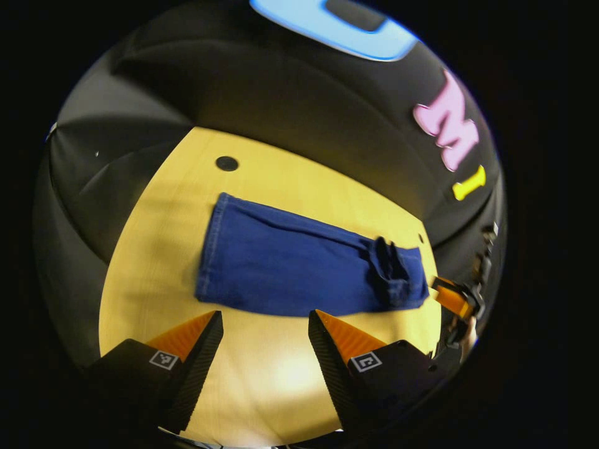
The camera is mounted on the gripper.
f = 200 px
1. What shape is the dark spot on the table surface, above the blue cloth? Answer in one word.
Round
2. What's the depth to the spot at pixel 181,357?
6.0 centimetres
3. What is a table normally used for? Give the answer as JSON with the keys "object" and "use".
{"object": "table", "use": "holding things on a flat raised surface"}
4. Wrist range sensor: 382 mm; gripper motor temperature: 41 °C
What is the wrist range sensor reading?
The wrist range sensor reads 382 mm.
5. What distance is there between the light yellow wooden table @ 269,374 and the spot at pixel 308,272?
20.0 centimetres
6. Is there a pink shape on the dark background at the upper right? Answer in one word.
Yes
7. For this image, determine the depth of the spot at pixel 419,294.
41.9 centimetres
